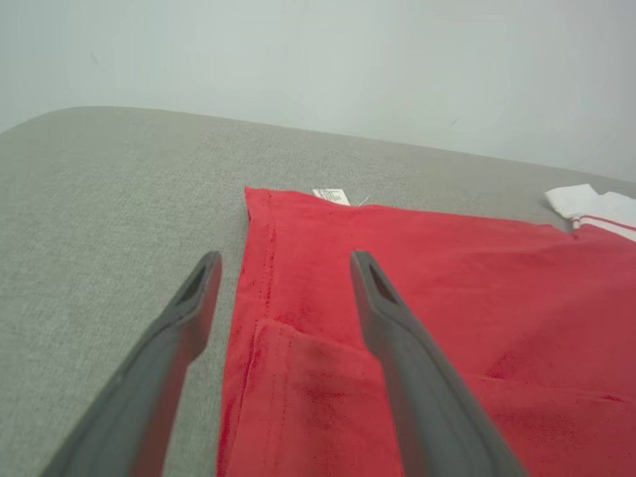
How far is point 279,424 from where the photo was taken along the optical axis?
12.4 centimetres

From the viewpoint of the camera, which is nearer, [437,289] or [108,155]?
[437,289]

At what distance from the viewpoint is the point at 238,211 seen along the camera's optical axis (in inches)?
9.16

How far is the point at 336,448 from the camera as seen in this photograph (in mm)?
126

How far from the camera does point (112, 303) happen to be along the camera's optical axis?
0.519 ft

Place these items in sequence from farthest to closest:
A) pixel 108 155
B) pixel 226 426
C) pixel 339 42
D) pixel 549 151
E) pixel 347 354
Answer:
pixel 549 151 > pixel 339 42 > pixel 108 155 > pixel 347 354 > pixel 226 426

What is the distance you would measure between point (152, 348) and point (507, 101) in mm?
645

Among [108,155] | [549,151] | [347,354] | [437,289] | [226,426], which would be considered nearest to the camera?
[226,426]

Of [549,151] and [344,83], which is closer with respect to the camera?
[344,83]

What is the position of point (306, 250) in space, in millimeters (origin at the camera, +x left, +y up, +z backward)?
(8, -8, -212)

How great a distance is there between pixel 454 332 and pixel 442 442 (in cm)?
13.8

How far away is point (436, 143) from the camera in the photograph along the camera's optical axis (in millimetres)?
590

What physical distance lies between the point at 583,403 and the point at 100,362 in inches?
9.09

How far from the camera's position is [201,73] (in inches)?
19.56

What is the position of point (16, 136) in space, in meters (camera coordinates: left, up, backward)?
(0.305, 0.106, -0.287)

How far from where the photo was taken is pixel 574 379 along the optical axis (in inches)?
6.83

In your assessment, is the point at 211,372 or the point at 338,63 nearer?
the point at 211,372

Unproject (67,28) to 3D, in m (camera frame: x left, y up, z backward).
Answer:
(0.374, 0.319, -0.437)

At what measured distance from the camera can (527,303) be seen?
207 millimetres

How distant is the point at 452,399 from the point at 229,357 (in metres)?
0.11

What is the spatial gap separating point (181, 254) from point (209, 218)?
3.9 centimetres

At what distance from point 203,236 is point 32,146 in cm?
22.2

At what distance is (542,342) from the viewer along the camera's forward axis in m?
0.19
